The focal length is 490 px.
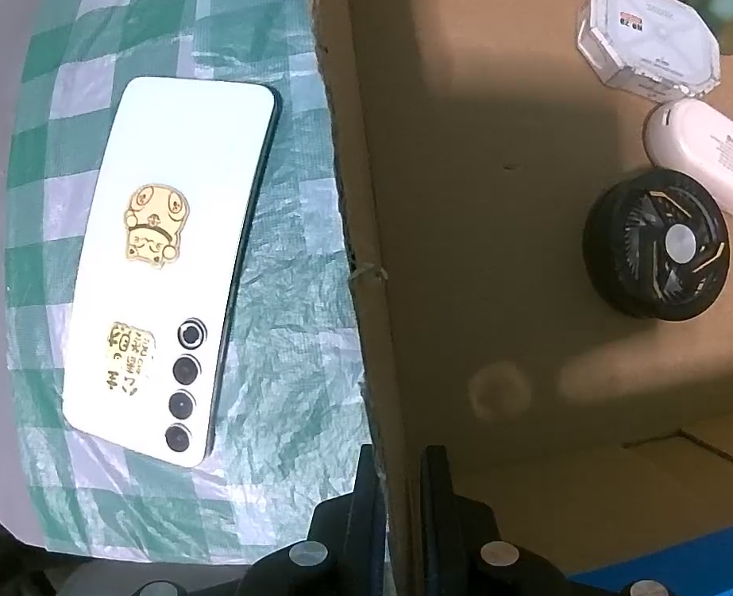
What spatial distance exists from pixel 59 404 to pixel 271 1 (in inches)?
8.14

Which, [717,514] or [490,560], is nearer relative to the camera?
[490,560]

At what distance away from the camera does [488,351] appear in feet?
0.60

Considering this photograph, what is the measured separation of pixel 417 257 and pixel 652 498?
0.398ft

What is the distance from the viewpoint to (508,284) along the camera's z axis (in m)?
0.18

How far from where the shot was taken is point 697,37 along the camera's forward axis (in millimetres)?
156

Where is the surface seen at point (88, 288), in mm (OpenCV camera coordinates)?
(-122, -6, 189)

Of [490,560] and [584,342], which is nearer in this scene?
[490,560]

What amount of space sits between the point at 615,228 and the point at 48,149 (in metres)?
0.25

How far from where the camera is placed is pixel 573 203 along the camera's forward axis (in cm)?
18.1

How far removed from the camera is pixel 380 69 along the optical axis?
183 millimetres

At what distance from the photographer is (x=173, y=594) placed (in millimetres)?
65

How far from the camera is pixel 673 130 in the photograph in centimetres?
15.4

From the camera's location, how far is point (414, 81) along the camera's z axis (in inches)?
7.20

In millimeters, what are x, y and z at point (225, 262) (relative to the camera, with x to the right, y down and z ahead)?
(-55, -14, 185)

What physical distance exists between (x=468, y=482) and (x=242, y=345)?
0.10 meters

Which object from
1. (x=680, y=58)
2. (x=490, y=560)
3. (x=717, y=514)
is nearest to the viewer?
(x=490, y=560)

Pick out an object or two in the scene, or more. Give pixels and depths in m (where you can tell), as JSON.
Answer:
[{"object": "black round fan", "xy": [657, 246], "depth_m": 0.153}, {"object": "white octagonal box", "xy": [649, 44], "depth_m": 0.158}, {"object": "white oval case", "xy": [716, 159], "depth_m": 0.151}, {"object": "white phone", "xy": [164, 266], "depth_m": 0.186}, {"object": "cardboard box", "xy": [355, 155]}]
